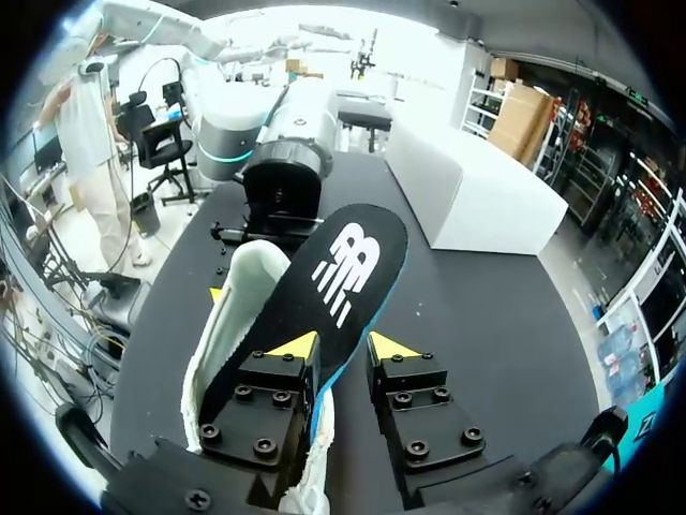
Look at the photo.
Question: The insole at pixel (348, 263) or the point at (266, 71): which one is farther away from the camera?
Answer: the point at (266, 71)

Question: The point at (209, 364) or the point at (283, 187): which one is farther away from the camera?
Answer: the point at (283, 187)

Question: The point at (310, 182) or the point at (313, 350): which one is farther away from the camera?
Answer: the point at (310, 182)

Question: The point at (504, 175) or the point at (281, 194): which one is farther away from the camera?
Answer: the point at (504, 175)

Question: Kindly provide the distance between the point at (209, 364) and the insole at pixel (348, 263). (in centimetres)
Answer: 11.5 centimeters

